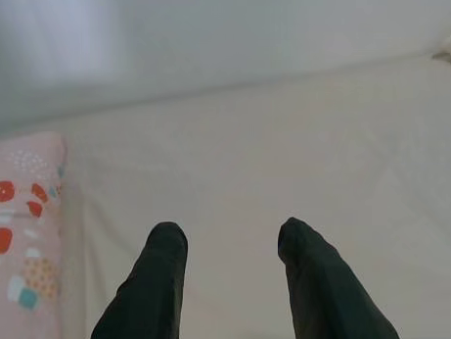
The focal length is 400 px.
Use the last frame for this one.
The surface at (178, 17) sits 86.9cm from the camera.
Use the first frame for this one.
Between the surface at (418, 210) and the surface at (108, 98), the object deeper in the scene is the surface at (108, 98).
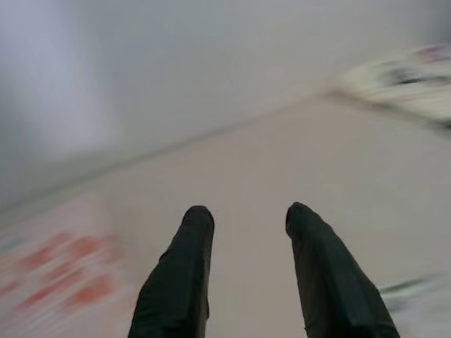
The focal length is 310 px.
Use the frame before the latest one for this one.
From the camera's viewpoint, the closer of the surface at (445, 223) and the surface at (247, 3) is the surface at (445, 223).
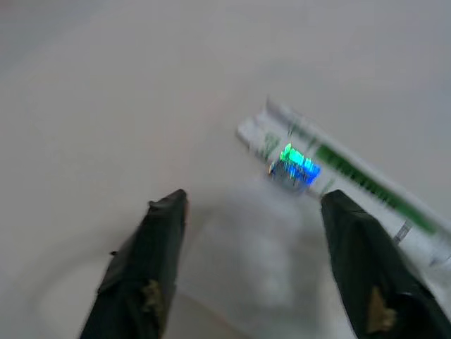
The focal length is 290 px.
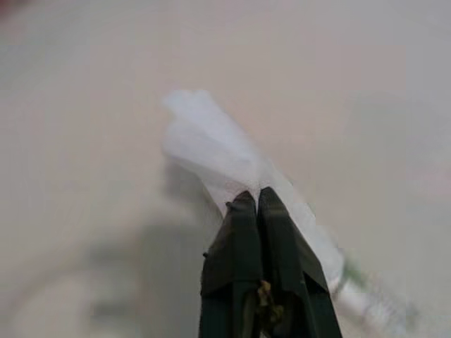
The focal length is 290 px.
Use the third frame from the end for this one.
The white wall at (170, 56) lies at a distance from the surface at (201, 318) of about 88.8cm.
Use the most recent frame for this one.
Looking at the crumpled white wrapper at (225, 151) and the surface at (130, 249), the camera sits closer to the crumpled white wrapper at (225, 151).
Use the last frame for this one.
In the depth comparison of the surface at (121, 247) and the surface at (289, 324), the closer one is the surface at (289, 324).
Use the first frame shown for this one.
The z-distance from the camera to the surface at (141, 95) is 95.2cm.
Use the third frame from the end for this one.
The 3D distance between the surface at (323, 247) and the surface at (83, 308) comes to 43.4cm.
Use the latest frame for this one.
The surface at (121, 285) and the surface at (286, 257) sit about 12.3cm from each other.
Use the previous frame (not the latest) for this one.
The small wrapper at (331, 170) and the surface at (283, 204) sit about 3.5cm from each other.
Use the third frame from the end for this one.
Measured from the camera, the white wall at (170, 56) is 87.3cm away.
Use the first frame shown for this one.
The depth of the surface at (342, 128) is 81.1cm.
